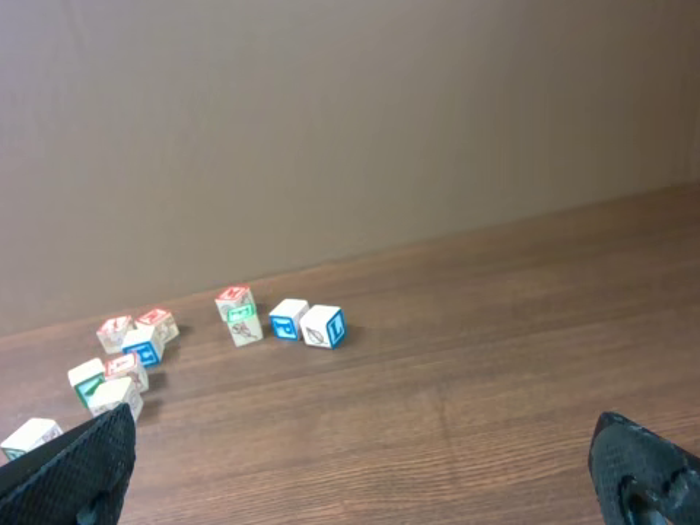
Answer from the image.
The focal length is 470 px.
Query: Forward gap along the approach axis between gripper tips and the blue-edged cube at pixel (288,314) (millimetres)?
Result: 339 millimetres
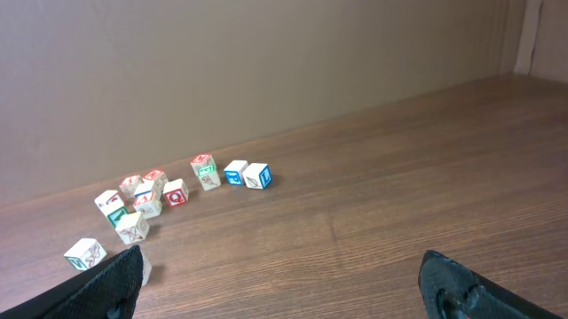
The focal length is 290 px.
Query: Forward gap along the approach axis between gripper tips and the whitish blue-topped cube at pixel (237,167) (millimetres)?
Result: 352 millimetres
